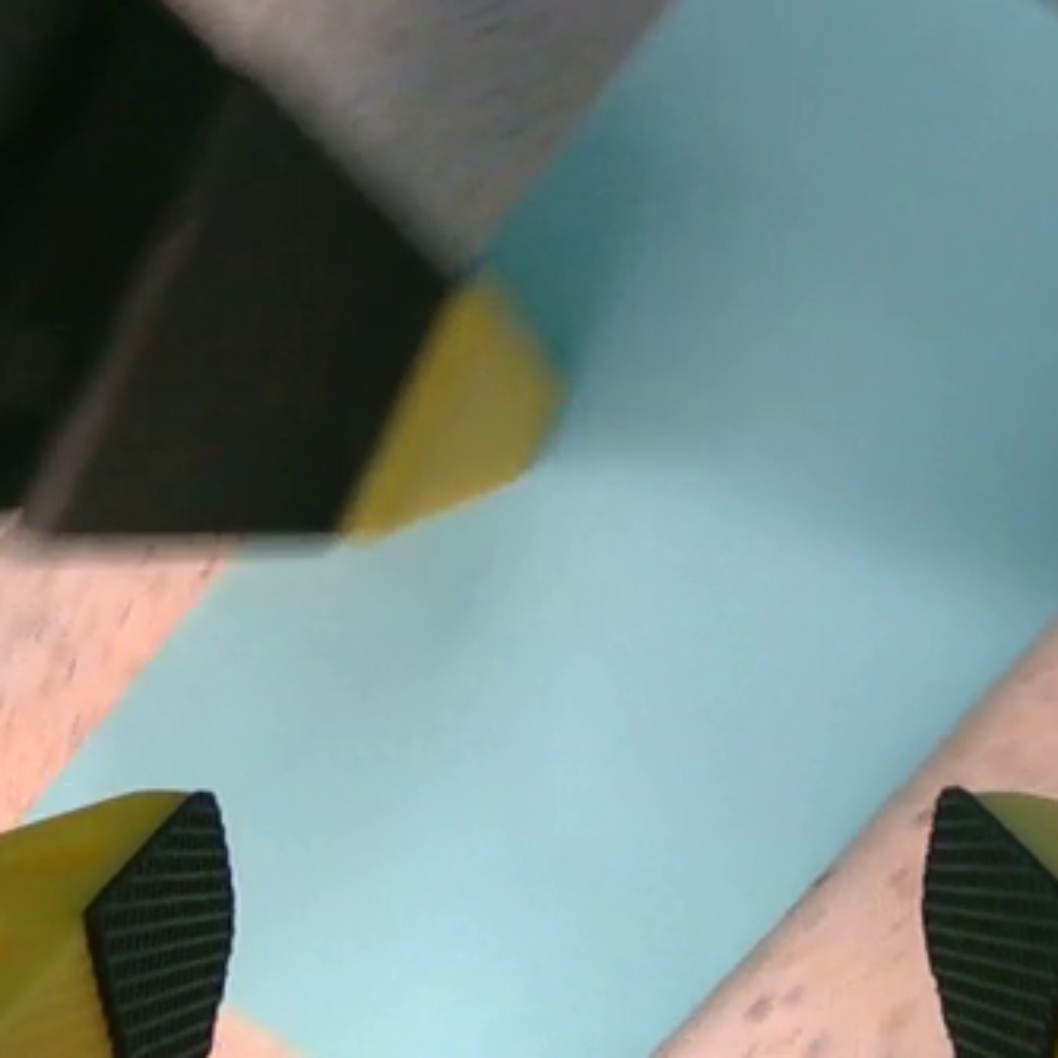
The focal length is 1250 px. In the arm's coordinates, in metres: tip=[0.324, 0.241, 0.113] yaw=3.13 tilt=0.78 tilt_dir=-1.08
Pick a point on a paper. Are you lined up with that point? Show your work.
Paper: at (809, 603)
Where the gripper would land if it went straight down: (864, 756)
Offset right in the image: about -0.005 m
Offset up in the image: about 0.021 m
Image right, in the arm's axes = (cos(yaw), sin(yaw)) = (cos(3.13), sin(3.13)) = (-1.000, 0.012)
Image up, in the arm's axes = (-sin(yaw), cos(yaw)) = (-0.012, -1.000)
Move = offset right * image right + offset up * image up = -0.005 * (-1.000, 0.012) + 0.021 * (-0.012, -1.000) = (0.005, -0.021) m
Target = tip + move = (0.324, 0.241) + (0.005, -0.021) = (0.329, 0.220) m
Distance to move = sqrt(0.005^2 + (-0.021)^2) = 0.022 m
Lined up (within 0.02 m)? 0.022 >= 0.02, so no
